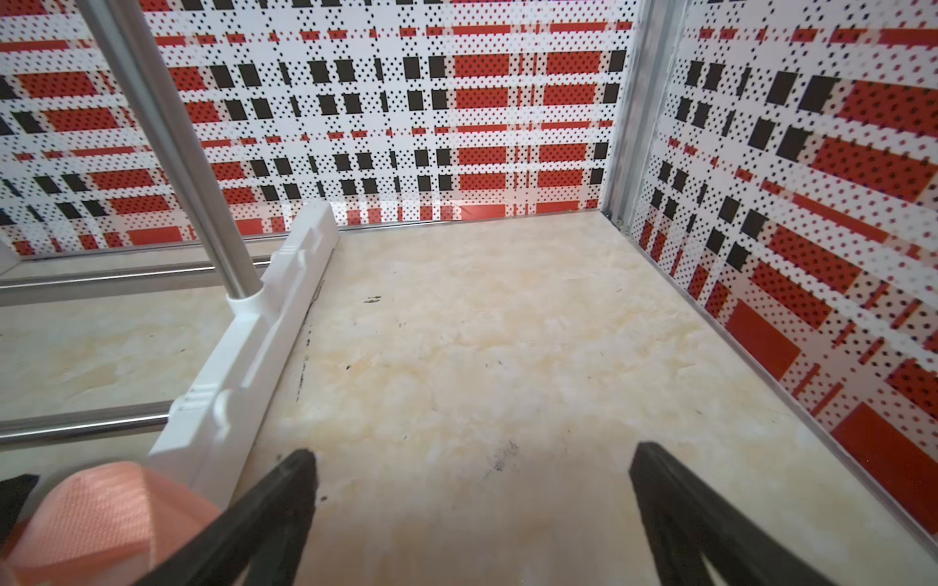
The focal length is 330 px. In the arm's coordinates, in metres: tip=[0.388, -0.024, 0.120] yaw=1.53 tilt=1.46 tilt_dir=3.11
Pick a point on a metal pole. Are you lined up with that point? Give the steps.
Metal pole: pixel (115, 21)
Going straight down, the gripper lands: below the image
Error right in the image: about -0.168 m
Error up in the image: about 0.138 m
Image right, in the arm's axes = (cos(yaw), sin(yaw)) = (cos(1.53), sin(1.53)) = (0.041, 0.999)
Image up, in the arm's axes = (-sin(yaw), cos(yaw)) = (-0.999, 0.041)
Move = error right * image right + error up * image up = -0.168 * (0.041, 0.999) + 0.138 * (-0.999, 0.041) = (-0.145, -0.162) m
Goal = tip + move = (0.388, -0.024) + (-0.145, -0.162) = (0.243, -0.186) m
Distance to move = sqrt((-0.145)^2 + (-0.162)^2) = 0.217 m
Lined up (within 0.02 m)? 0.217 >= 0.02, so no
